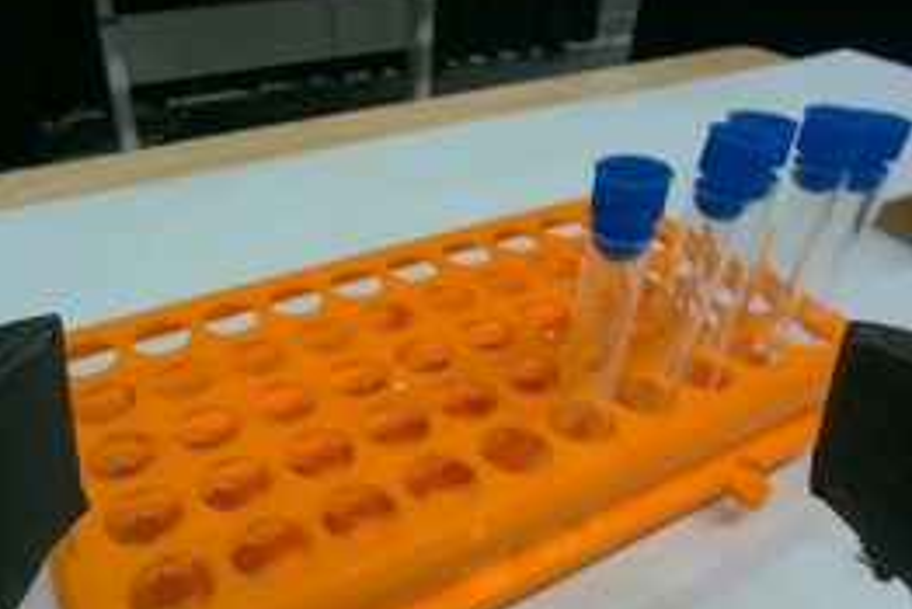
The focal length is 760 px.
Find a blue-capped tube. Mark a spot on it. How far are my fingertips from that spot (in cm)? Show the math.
Where the fingertips would meet: pixel (437, 368), depth ≈ 11.4 cm
Blue-capped tube: pixel (631, 175), depth ≈ 16.2 cm
Forward = object depth − fingertip depth = 16.2 − 11.4 = 4.8 cm
Right of the fingertips ≈ 4.6 cm
Down from the fingertips ≈ -3.8 cm
Total distance = √(forward² + right² + down²) = √(4.8² + 4.6² + (-3.8)²) = 7.7 cm
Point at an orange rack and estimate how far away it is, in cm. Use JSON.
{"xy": [342, 495], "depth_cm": 18.7}
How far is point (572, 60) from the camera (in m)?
2.550
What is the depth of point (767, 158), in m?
0.173
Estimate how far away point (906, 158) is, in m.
0.471
